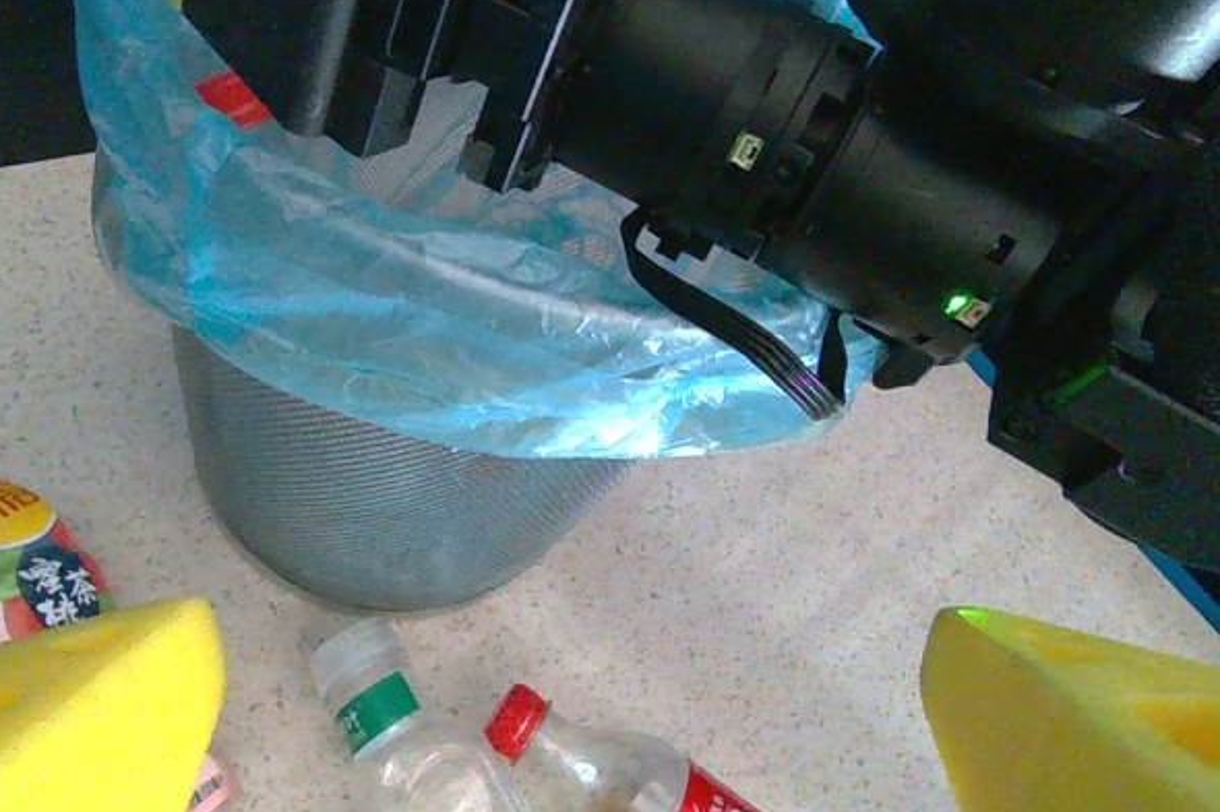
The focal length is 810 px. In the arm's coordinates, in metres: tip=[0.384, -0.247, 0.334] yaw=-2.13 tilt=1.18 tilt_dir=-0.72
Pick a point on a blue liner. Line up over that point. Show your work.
Blue liner: pixel (414, 313)
Going straight down, the gripper lands: below the image
Error right in the image ~ -0.019 m
Error up in the image ~ 0.083 m
Image right, in the arm's axes = (cos(yaw), sin(yaw)) = (cos(-2.13), sin(-2.13)) = (-0.531, -0.848)
Image up, in the arm's axes = (-sin(yaw), cos(yaw)) = (0.848, -0.531)
Move = error right * image right + error up * image up = -0.019 * (-0.531, -0.848) + 0.083 * (0.848, -0.531) = (0.080, -0.028) m
New position = tip + move = (0.384, -0.247) + (0.080, -0.028) = (0.464, -0.275) m
Distance to move = sqrt(0.080**2 + (-0.028)**2) = 0.085 m
Already lined up (within 0.02 m)? 0.085 >= 0.02, so no
